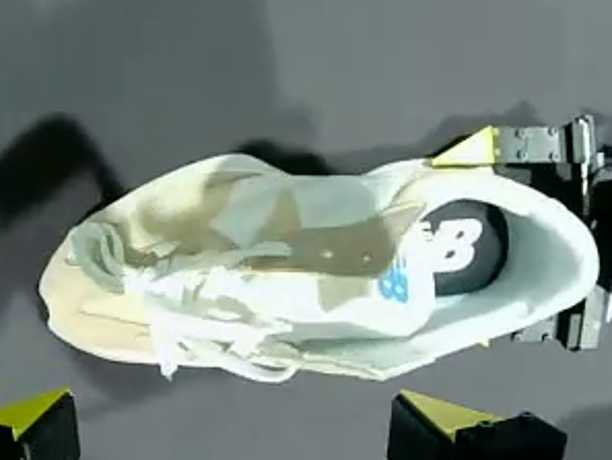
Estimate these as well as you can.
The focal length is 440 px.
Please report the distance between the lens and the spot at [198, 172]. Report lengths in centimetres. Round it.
24 cm.

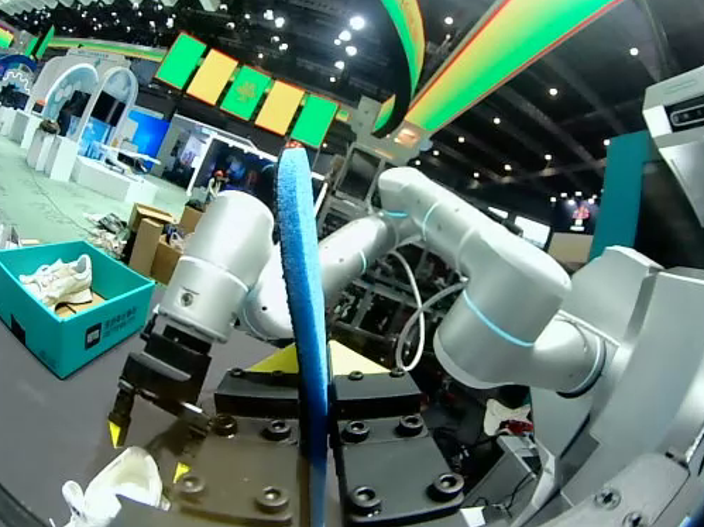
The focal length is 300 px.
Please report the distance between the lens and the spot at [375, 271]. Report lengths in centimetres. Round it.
237 cm.

